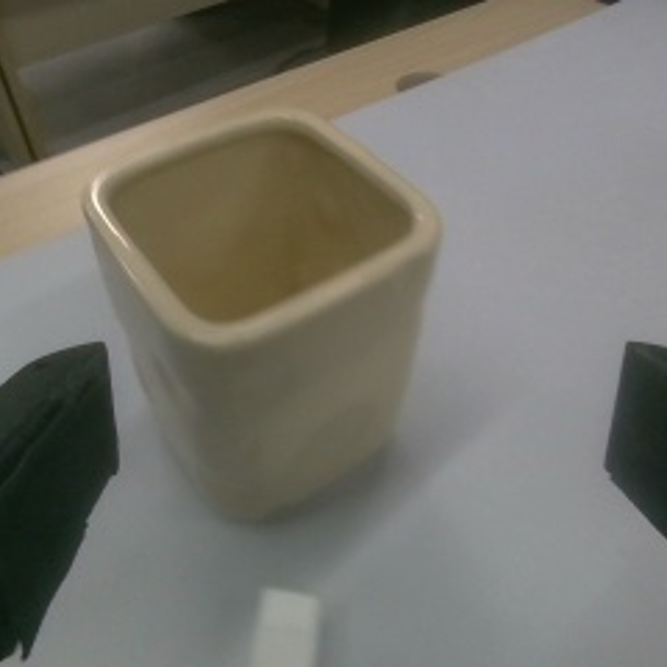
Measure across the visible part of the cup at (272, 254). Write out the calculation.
Real span: about 12.7 cm
Edge pixels: (224, 125), (352, 466)
Span in pixels = sqrt((352 - 224)^2 + (466 - 125)^2) = 364 px
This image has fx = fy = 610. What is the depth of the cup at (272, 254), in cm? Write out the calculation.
Depth = focal length * real span / span in pixels = 610 * 12.7 / 364 = 21.3 cm
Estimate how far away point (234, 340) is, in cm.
14.4
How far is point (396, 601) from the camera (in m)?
0.202
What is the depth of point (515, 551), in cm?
21.2
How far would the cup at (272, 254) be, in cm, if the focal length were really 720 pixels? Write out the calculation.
Depth = focal length * real span / span in pixels = 720 * 12.7 / 364 = 25.1 cm
